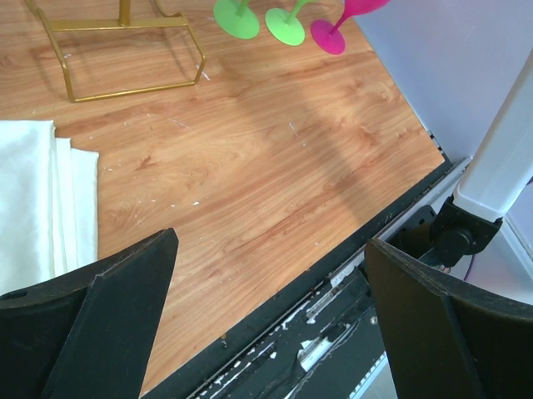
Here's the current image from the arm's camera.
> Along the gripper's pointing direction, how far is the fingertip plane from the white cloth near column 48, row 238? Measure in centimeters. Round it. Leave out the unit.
7
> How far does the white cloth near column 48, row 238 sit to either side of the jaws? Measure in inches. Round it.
left 8
